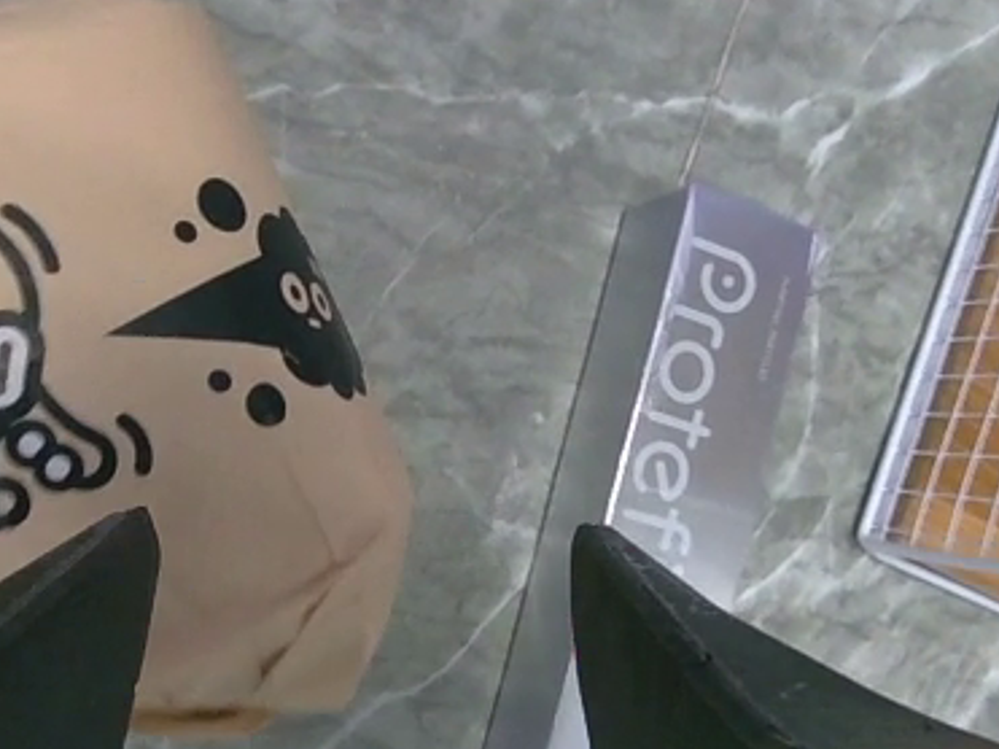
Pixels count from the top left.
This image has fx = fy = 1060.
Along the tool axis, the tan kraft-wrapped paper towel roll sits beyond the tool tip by 0.04 m.
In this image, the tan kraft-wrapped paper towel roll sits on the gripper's left.
